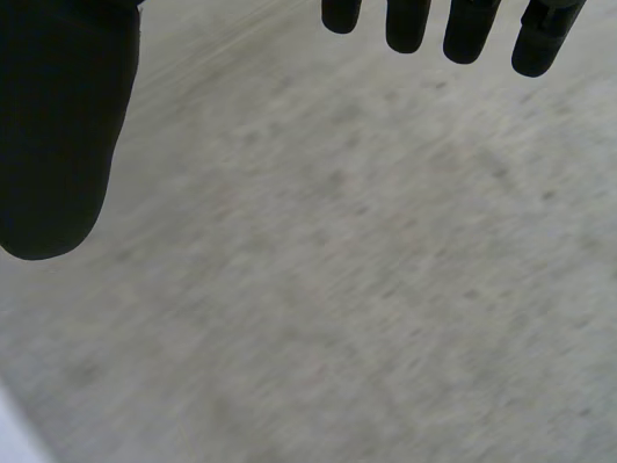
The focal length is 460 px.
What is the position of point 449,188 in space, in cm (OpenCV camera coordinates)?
(16.3, -5.0, 52.4)

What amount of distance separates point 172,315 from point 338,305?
17.6cm

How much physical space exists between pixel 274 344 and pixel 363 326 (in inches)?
3.84

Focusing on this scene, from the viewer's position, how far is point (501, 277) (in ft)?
1.693

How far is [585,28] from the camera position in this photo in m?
0.559

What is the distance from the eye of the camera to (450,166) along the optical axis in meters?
0.527

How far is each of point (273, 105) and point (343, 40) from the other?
119 millimetres

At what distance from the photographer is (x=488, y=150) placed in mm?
532

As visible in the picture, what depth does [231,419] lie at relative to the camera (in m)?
0.478

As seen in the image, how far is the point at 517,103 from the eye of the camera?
1.778ft

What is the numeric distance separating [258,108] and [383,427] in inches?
14.76

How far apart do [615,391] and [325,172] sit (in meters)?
0.411

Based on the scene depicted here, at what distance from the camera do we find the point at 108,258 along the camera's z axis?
0.488 metres

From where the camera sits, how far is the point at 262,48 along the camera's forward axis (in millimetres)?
528

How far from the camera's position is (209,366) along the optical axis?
1.584 ft

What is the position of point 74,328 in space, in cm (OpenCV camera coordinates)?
(-24.0, 10.0, 47.8)

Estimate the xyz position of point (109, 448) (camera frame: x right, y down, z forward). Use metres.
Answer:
(-0.199, 0.217, 0.467)

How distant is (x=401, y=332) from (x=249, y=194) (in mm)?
225
